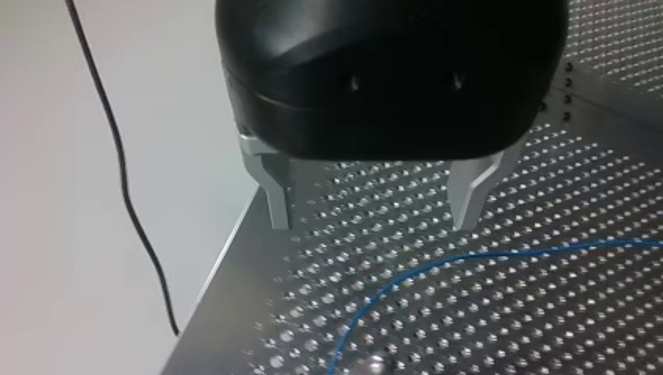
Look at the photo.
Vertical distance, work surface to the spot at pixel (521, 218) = 0 cm
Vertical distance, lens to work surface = 37 cm
